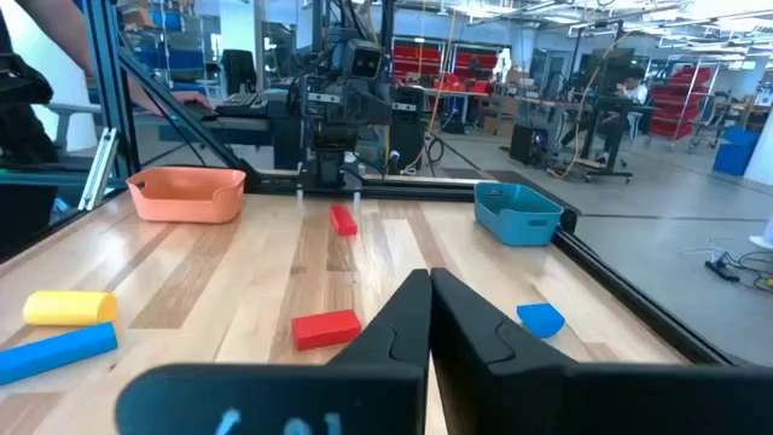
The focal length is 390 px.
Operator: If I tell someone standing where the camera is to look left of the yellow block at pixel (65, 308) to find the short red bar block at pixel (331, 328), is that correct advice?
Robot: no
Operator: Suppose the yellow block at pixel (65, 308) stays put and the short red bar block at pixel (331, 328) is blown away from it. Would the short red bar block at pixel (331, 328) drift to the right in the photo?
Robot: yes
